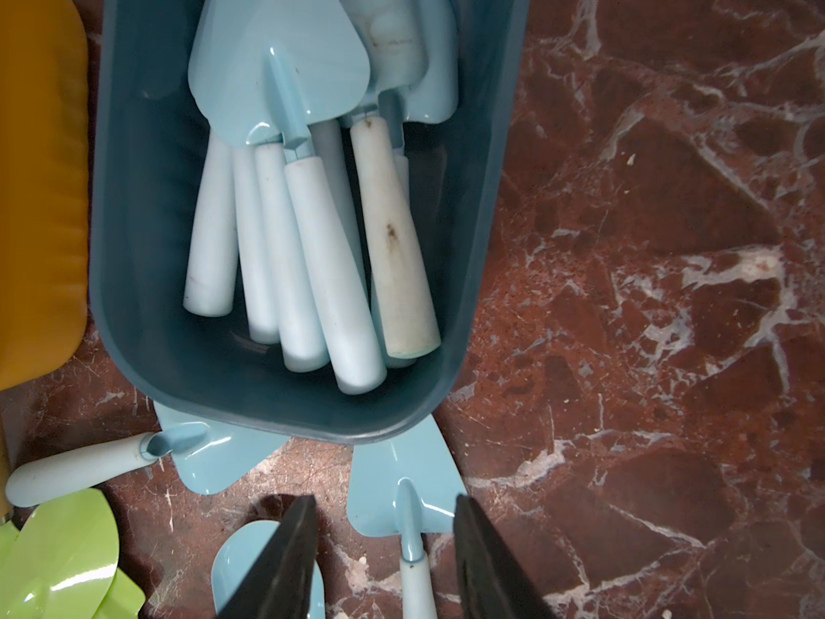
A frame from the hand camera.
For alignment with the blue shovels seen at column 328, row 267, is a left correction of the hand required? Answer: Yep.
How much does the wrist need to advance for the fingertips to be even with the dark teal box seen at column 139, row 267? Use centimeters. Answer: Roughly 9.8 cm.
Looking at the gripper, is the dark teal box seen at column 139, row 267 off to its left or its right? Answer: Left.
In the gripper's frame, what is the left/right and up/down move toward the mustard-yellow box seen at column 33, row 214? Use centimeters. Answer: Left 18.2 cm and up 5.0 cm.
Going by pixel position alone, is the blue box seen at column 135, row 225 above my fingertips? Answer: Yep.
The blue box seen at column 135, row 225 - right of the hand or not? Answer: Nope.
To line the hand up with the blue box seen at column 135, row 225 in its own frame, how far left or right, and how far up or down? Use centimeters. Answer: Left 11.9 cm and up 4.8 cm.
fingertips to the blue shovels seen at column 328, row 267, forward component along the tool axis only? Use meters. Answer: Roughly 0.087 m.
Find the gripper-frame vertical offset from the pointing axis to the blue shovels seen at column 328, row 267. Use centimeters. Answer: Up 3.4 cm.
